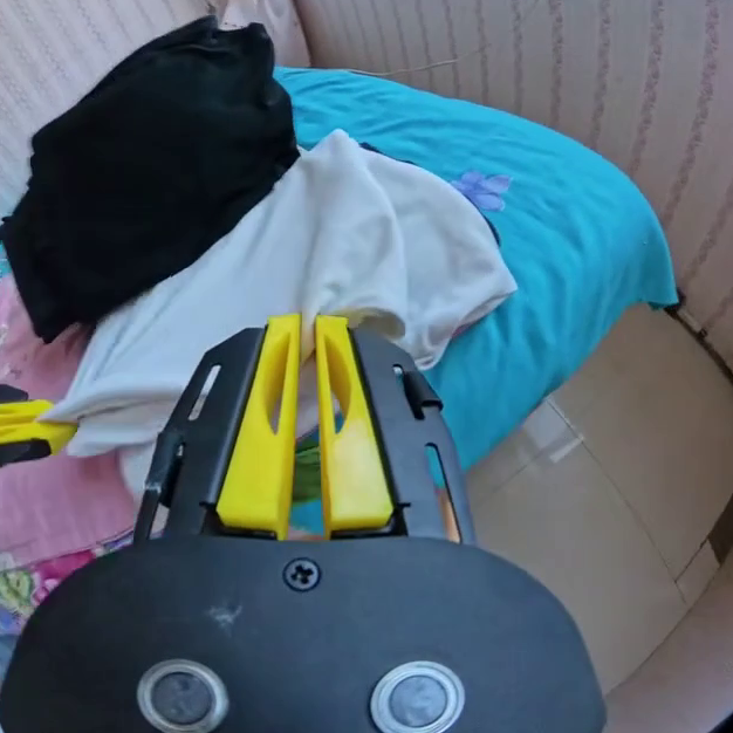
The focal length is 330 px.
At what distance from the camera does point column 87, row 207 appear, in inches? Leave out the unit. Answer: 12.3
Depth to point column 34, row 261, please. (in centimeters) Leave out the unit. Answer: 32.8
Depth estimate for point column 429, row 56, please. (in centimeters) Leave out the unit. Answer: 99.5
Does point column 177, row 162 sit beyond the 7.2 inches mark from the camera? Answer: yep
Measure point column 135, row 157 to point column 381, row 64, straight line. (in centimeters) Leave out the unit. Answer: 152.8
